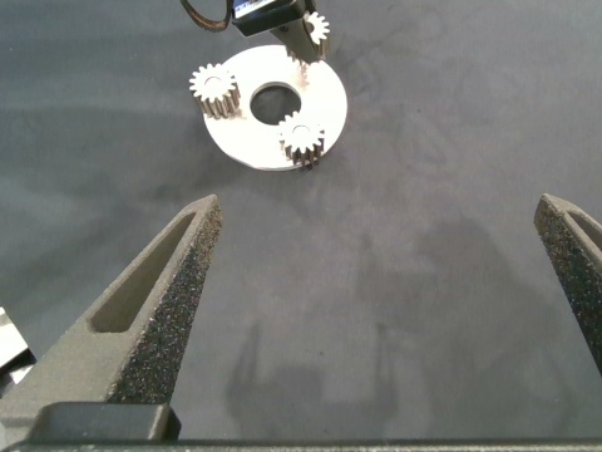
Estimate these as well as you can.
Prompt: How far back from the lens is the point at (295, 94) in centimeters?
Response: approx. 40.9cm

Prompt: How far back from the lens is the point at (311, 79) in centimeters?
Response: approx. 40.3cm

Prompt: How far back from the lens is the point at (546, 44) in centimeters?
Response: approx. 42.5cm

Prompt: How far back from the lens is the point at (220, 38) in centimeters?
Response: approx. 43.1cm

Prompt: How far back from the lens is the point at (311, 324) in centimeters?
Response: approx. 34.2cm

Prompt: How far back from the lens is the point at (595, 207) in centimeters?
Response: approx. 36.6cm

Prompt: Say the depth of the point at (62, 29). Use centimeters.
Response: approx. 43.8cm

